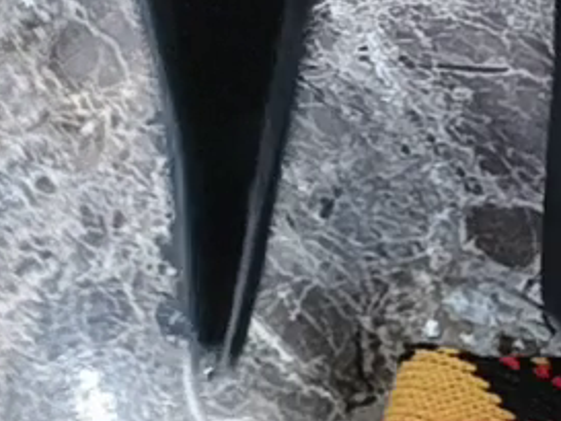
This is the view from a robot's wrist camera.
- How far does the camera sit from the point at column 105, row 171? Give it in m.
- Somewhere near 0.163m.
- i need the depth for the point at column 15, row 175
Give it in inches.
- About 6.6in from the camera.
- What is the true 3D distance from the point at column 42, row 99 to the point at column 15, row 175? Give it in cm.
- Close to 2.6cm.
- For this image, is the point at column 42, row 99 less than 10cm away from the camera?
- no
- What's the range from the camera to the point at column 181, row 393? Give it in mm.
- It's roughly 126mm from the lens.
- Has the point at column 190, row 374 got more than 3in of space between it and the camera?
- yes
